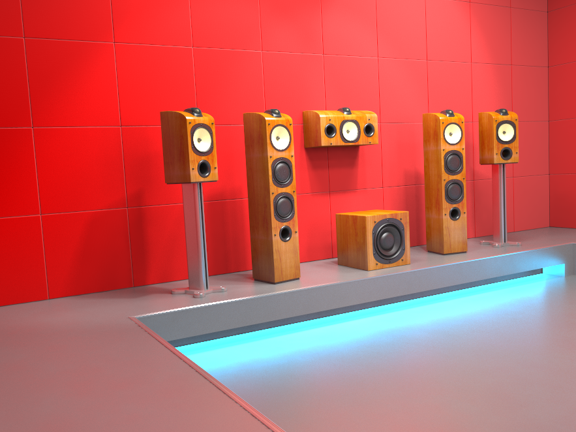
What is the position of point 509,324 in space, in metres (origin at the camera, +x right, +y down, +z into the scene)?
(1.25, 0.61, 3.25)

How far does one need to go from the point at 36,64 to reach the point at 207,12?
1127 mm

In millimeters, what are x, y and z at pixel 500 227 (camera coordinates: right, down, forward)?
(1658, 89, 4525)

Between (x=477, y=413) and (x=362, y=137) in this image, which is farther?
(x=362, y=137)

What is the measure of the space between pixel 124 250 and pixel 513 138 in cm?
297

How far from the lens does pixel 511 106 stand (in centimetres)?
522

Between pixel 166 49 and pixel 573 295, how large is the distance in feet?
10.2

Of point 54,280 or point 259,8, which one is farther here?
point 259,8

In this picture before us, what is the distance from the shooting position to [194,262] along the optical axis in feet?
10.9

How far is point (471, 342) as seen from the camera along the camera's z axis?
2.98 metres

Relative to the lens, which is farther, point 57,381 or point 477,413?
point 477,413

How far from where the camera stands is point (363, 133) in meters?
4.15

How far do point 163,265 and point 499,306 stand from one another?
215 cm

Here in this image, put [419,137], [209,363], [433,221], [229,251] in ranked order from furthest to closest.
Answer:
[419,137] > [433,221] > [229,251] > [209,363]

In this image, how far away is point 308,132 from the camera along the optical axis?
4.12m

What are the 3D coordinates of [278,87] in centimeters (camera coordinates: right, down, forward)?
(-6, -90, 406)

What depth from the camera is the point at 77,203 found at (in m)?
3.43

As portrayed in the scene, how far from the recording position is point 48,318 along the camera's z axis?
290 centimetres

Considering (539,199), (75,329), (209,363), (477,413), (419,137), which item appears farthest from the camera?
(539,199)

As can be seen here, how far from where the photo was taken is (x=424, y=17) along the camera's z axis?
184 inches

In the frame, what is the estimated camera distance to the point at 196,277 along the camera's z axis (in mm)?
3321

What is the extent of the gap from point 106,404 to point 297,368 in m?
1.14

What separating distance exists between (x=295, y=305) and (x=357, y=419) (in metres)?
1.20
